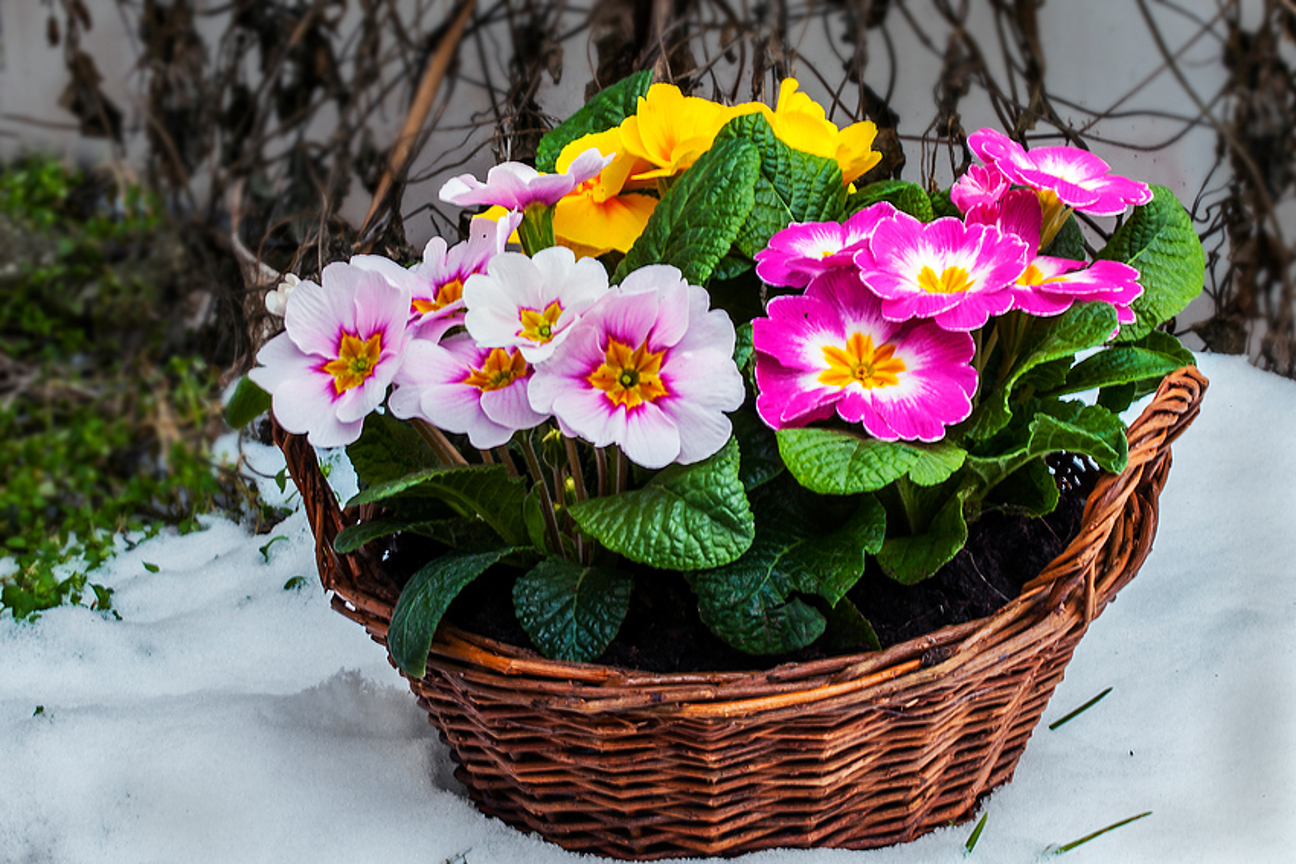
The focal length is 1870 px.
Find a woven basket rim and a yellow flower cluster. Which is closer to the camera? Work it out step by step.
Woven basket rim: at (793, 678), depth ≈ 48.7 cm
Yellow flower cluster: at (679, 148), depth ≈ 55.4 cm
Compare the depths: 48.7 < 55.4
Answer: woven basket rim
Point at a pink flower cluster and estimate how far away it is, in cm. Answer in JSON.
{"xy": [506, 352], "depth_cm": 49.5}
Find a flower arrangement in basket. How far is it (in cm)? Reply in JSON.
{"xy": [729, 363], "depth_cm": 48.3}
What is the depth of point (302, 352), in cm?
50.9
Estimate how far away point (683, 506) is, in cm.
48.6
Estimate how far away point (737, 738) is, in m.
0.500
